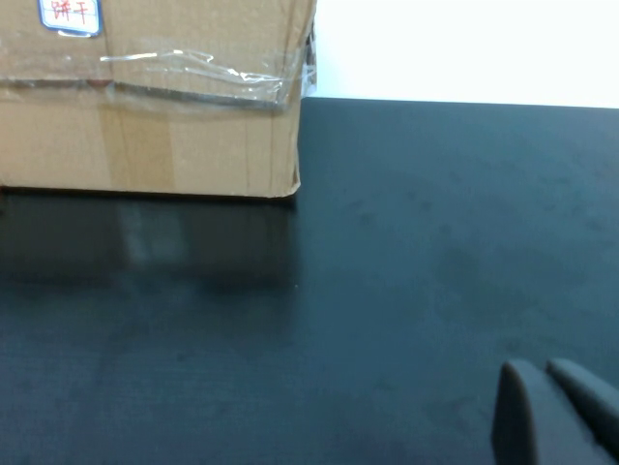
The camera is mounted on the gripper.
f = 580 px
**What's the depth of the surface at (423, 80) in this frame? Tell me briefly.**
I'd estimate 63.3 cm.

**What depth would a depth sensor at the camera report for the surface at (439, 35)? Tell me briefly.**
Approximately 60.2 cm.

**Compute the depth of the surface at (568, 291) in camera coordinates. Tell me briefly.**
Roughly 40.5 cm from the viewpoint.

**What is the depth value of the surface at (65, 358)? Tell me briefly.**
Depth: 32.5 cm.

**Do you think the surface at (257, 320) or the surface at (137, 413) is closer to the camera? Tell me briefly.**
The surface at (137, 413) is nearer the lens.

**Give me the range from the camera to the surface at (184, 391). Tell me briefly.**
The surface at (184, 391) sits about 31.7 cm away.

